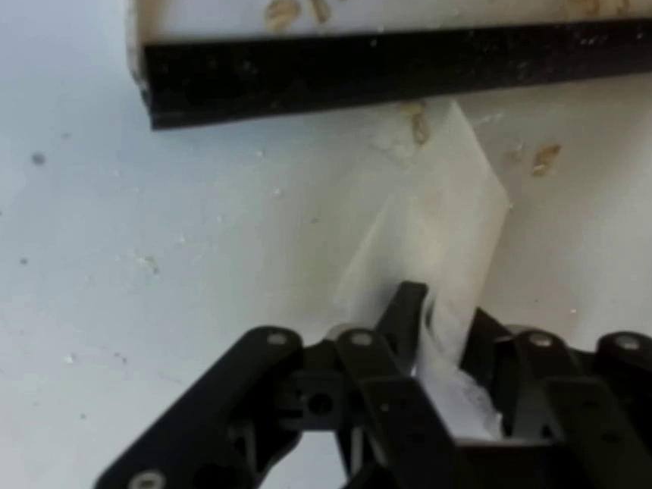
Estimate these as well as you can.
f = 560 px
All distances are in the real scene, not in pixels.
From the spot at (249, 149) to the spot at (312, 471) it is 10.3 centimetres.
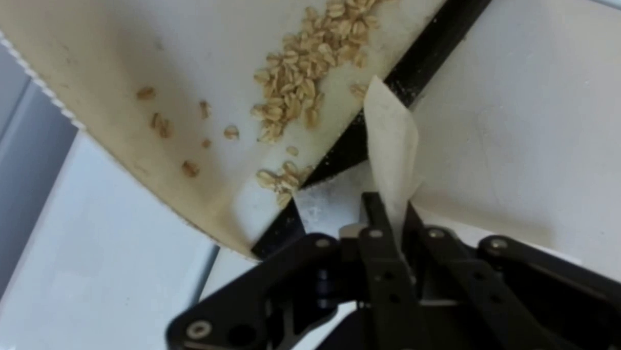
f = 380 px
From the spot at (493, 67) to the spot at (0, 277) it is 31.8 centimetres.
